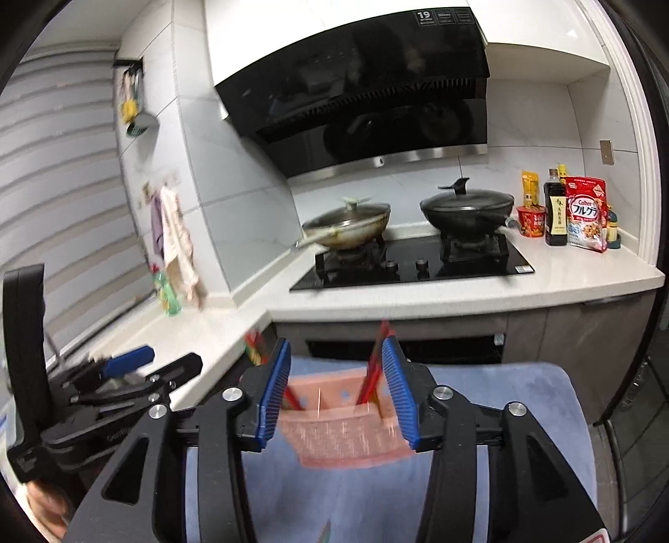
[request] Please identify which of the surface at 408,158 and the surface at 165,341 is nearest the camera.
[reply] The surface at 165,341 is closer.
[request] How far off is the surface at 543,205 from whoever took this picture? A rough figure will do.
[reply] Close to 82 centimetres.
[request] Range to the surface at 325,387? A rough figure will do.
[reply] I'd say 33 centimetres.
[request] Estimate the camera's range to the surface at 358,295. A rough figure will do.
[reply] That's 71 centimetres.
